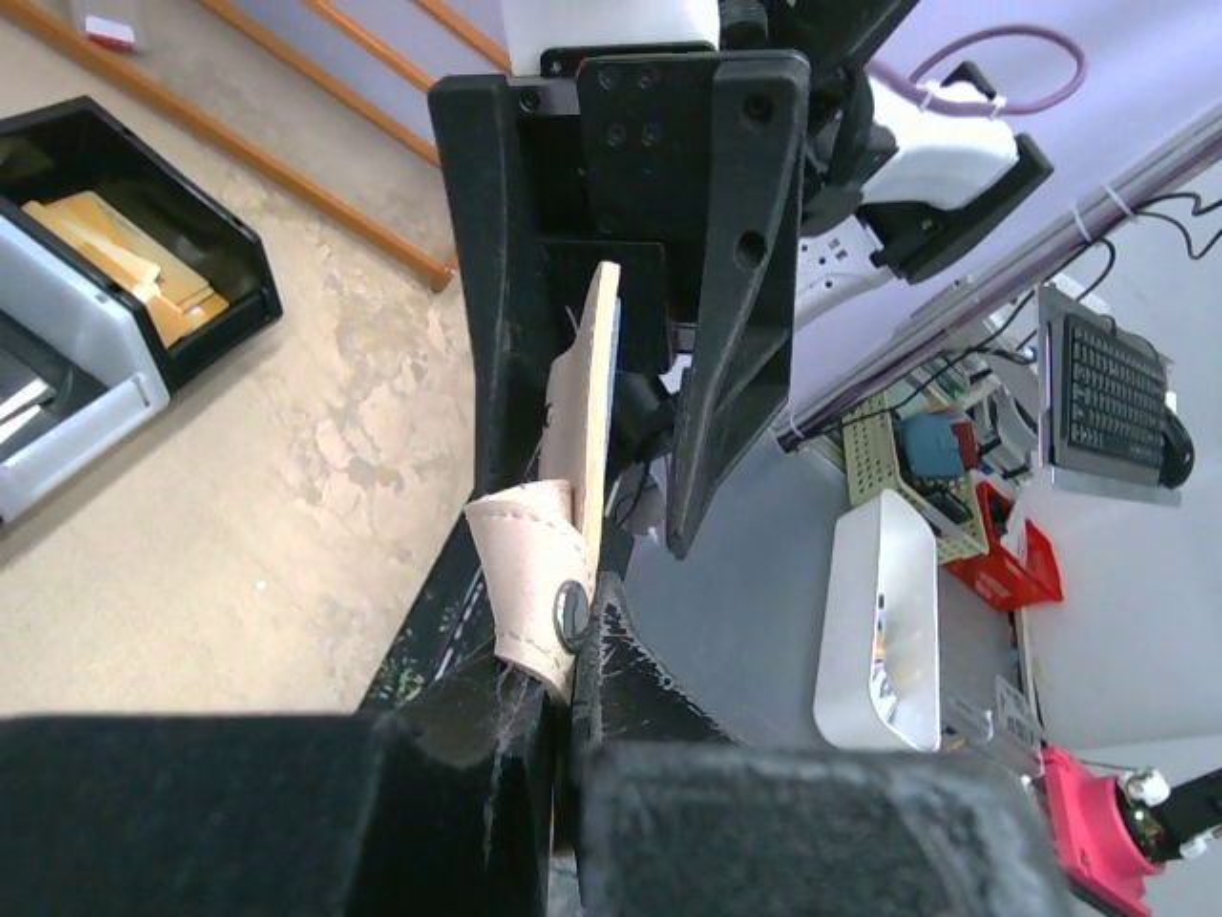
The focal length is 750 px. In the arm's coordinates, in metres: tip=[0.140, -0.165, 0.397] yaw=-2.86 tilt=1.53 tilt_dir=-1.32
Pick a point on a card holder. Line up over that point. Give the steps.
Card holder: pixel (598, 411)
Going straight down, the gripper lands at: (176, 887)
Gap right in the picture ≈ -0.014 m (as if seen from straight overhead; perspective puts the point's pixel right of the landing spot)
Gap up in the picture ≈ 0.021 m
Picture right, in the arm's axes = (cos(yaw), sin(yaw)) = (cos(-2.86), sin(-2.86)) = (-0.961, -0.278)
Picture up, in the arm's axes = (-sin(yaw), cos(yaw)) = (0.278, -0.961)
Move = gap right × picture right + gap up × picture up = -0.014 × (-0.961, -0.278) + 0.021 × (0.278, -0.961) = (0.019, -0.016) m
Target = tip + move = (0.140, -0.165) + (0.019, -0.016) = (0.159, -0.181) m
Length of the move = √(0.019² + (-0.016)²) = 0.025 m
Lined up before the move (within 0.02 m)? 0.025 ≥ 0.02, so no
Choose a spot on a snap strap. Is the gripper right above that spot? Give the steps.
Snap strap: pixel (537, 570)
Going straight down, the gripper lands at: (176, 887)
Gap right in the picture ≈ -0.024 m (as if seen from straight overhead; perspective puts the point's pixel right of the landing spot)
Gap up in the picture ≈ -0.017 m (as if seen from straight overhead; perspective puts the point's pixel above the landing spot)
Picture right, in the arm's axes = (cos(yaw), sin(yaw)) = (cos(-2.86), sin(-2.86)) = (-0.961, -0.278)
Picture up, in the arm's axes = (-sin(yaw), cos(yaw)) = (0.278, -0.961)
Move = gap right × picture right + gap up × picture up = -0.024 × (-0.961, -0.278) + (-0.017) × (0.278, -0.961) = (0.018, 0.023) m
Target = tip + move = (0.140, -0.165) + (0.018, 0.023) = (0.158, -0.142) m
Length of the move = √(0.018² + 0.023²) = 0.029 m
Lined up (within 0.02 m)? 0.029 ≥ 0.02, so no
